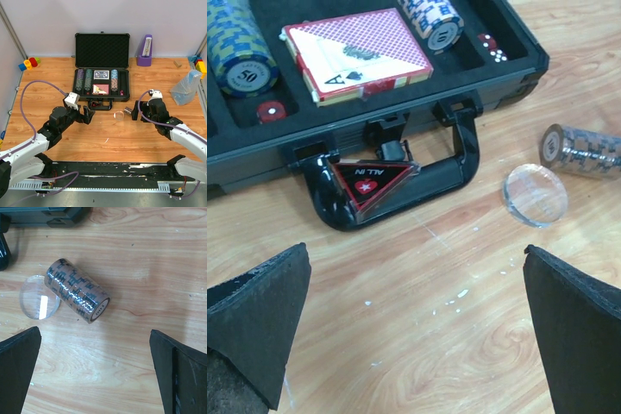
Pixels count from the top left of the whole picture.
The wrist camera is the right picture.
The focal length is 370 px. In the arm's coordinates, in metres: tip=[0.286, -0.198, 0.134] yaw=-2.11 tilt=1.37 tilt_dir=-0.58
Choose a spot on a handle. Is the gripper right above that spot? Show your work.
Handle: at (428, 183)
Going straight down, the gripper lands at: (380, 315)
Error right in the picture ≈ 0.028 m
Error up in the picture ≈ 0.094 m
Picture right, in the arm's axes = (cos(yaw), sin(yaw)) = (cos(-2.11), sin(-2.11)) = (-0.513, -0.858)
Picture up, in the arm's axes = (-sin(yaw), cos(yaw)) = (0.858, -0.513)
Move = error right × picture right + error up × picture up = 0.028 × (-0.513, -0.858) + 0.094 × (0.858, -0.513) = (0.066, -0.072) m
Target = tip + move = (0.286, -0.198) + (0.066, -0.072) = (0.352, -0.270) m
Distance to move = √(0.066² + (-0.072)²) = 0.098 m
Lined up (within 0.02 m)? 0.098 ≥ 0.02, so no
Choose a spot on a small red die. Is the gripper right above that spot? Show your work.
Small red die: at (271, 110)
Going straight down, the gripper lands at: (380, 315)
Error right in the picture ≈ -0.086 m
Error up in the picture ≈ 0.119 m
Picture right, in the arm's axes = (cos(yaw), sin(yaw)) = (cos(-2.11), sin(-2.11)) = (-0.513, -0.858)
Picture up, in the arm's axes = (-sin(yaw), cos(yaw)) = (0.858, -0.513)
Move = error right × picture right + error up × picture up = -0.086 × (-0.513, -0.858) + 0.119 × (0.858, -0.513) = (0.146, 0.013) m
Target = tip + move = (0.286, -0.198) + (0.146, 0.013) = (0.432, -0.185) m
Distance to move = √(0.146² + 0.013²) = 0.147 m
Lined up (within 0.02 m)? 0.147 ≥ 0.02, so no
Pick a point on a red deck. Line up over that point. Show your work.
Red deck: at (357, 53)
Going straight down, the gripper lands at: (380, 315)
Error right in the picture ≈ -0.034 m
Error up in the picture ≈ 0.168 m
Picture right, in the arm's axes = (cos(yaw), sin(yaw)) = (cos(-2.11), sin(-2.11)) = (-0.513, -0.858)
Picture up, in the arm's axes = (-sin(yaw), cos(yaw)) = (0.858, -0.513)
Move = error right × picture right + error up × picture up = -0.034 × (-0.513, -0.858) + 0.168 × (0.858, -0.513) = (0.162, -0.057) m
Target = tip + move = (0.286, -0.198) + (0.162, -0.057) = (0.448, -0.255) m
Distance to move = √(0.162² + (-0.057)²) = 0.172 m
Lined up to begin with (within 0.02 m)? 0.172 ≥ 0.02, so no
